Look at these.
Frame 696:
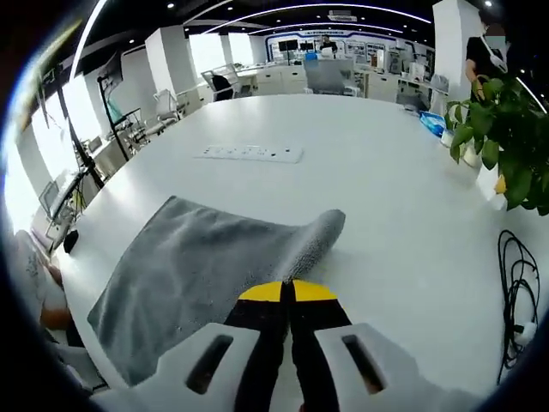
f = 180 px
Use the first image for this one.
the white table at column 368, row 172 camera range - 314 millimeters
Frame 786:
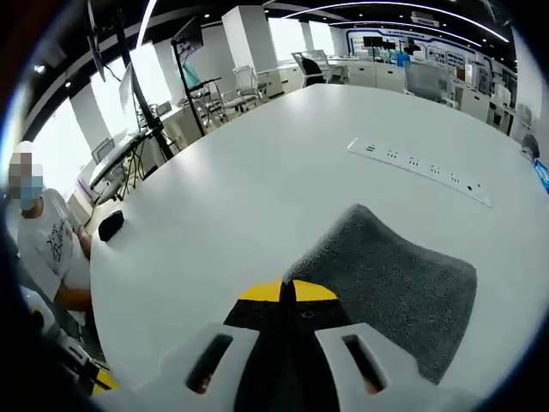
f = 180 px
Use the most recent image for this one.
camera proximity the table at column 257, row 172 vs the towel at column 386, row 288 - the towel
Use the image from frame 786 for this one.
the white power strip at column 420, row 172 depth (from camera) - 228 millimeters
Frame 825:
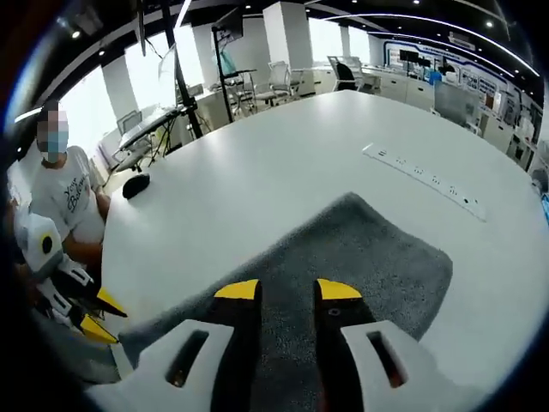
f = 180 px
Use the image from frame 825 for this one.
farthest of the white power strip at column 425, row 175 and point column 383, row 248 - the white power strip at column 425, row 175
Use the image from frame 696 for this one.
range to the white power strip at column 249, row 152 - 406 millimeters
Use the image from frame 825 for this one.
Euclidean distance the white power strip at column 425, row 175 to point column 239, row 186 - 340 millimeters
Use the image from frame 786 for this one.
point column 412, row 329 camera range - 95 millimeters
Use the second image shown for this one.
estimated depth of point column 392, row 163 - 257 millimeters
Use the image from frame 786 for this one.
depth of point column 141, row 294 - 172 millimeters
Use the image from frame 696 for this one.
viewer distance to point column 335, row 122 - 487 millimeters
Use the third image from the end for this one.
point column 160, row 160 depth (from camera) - 475 millimeters
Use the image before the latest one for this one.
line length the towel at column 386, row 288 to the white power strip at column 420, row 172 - 203 millimeters
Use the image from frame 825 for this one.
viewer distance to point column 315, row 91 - 3592 millimeters
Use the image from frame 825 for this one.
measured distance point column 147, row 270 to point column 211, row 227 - 125 millimeters
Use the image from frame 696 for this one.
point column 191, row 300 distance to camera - 182 millimeters
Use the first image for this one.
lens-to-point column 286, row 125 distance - 497 millimeters
